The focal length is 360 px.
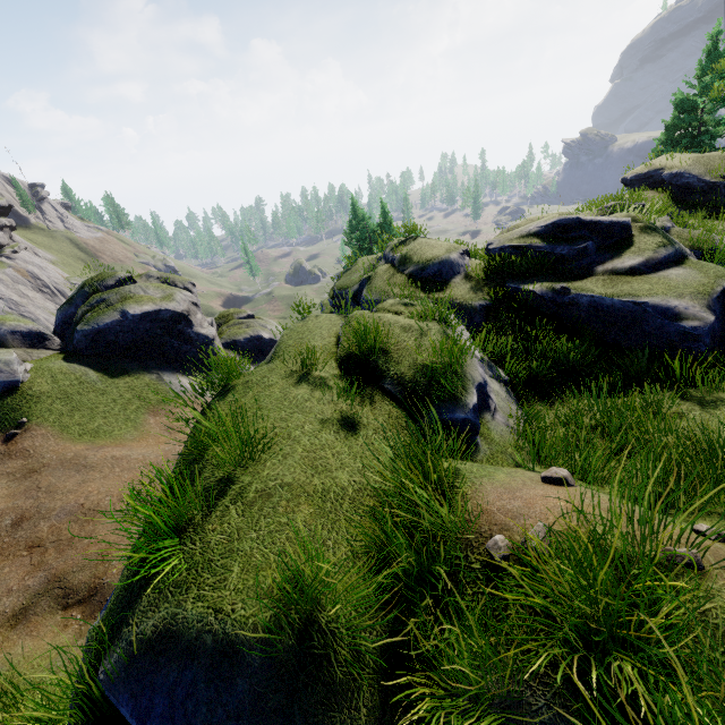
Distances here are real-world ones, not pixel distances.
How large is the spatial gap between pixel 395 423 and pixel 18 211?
302 feet

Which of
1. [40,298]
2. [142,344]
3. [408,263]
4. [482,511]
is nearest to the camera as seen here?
[482,511]

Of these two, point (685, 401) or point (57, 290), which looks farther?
point (57, 290)

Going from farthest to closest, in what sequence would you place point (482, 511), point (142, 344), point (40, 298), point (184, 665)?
point (40, 298)
point (142, 344)
point (482, 511)
point (184, 665)

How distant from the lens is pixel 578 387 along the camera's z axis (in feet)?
26.0

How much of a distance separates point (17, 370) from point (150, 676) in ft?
49.3

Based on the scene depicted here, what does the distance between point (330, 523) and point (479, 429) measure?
2739mm

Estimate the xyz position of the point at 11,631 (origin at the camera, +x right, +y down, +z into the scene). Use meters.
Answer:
(-6.86, 5.26, 7.09)

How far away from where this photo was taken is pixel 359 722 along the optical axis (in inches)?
98.7

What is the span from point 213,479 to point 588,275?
31.2ft

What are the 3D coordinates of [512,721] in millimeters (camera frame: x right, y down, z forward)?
(949, 2266, 2291)

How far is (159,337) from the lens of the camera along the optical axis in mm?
17344

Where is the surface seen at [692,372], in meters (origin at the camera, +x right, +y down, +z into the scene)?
(6.45, 0.19, 7.09)

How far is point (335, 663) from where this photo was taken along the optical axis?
260 cm

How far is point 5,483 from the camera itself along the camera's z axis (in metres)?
10.7

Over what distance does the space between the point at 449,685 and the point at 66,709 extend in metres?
2.64

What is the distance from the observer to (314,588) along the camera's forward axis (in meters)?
2.91

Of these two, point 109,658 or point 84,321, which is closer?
point 109,658

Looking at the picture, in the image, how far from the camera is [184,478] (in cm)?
410

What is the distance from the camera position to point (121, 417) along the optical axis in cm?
1421

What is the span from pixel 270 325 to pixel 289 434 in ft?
68.1

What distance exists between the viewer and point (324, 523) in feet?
11.4

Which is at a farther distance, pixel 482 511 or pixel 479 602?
pixel 482 511
